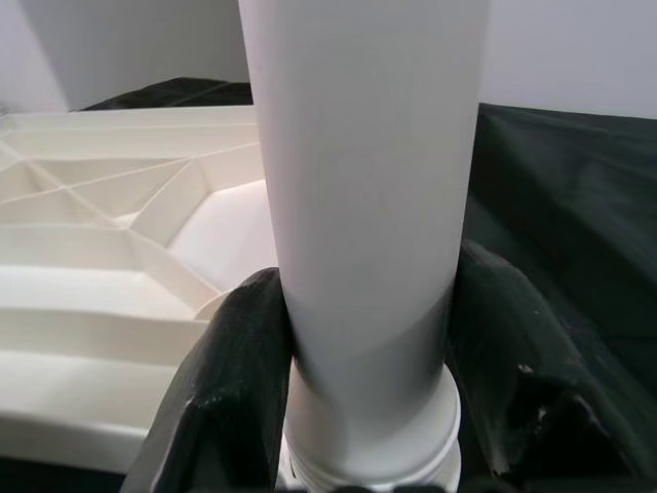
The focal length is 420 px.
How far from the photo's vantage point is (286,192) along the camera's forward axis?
0.224 feet

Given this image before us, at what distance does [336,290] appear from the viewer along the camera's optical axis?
0.231 feet

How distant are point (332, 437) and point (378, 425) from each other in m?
0.010

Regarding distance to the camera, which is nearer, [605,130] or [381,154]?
[381,154]

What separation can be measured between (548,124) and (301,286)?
389mm

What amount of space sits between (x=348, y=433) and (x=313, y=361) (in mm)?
19

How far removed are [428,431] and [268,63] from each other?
0.079 m

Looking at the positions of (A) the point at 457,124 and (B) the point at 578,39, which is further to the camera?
(B) the point at 578,39

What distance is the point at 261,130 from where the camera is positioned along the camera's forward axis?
0.070m

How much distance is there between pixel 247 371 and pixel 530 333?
1.67 inches

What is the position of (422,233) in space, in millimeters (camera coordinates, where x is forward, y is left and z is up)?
(67, -15, 1)

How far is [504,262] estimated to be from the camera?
0.079 meters

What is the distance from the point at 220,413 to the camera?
5.7 cm

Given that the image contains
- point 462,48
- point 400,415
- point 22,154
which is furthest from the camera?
point 22,154

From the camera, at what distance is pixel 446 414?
93mm

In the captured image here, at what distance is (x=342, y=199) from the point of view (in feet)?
0.210

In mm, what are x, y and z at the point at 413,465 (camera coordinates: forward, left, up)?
(88, -18, -48)

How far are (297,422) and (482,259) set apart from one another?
54mm

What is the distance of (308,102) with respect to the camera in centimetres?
6.0

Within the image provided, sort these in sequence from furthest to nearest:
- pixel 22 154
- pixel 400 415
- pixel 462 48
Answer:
pixel 22 154 → pixel 400 415 → pixel 462 48

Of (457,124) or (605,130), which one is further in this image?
(605,130)

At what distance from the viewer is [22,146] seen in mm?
332

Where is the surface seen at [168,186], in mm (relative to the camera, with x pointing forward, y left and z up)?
(253, 98, 33)
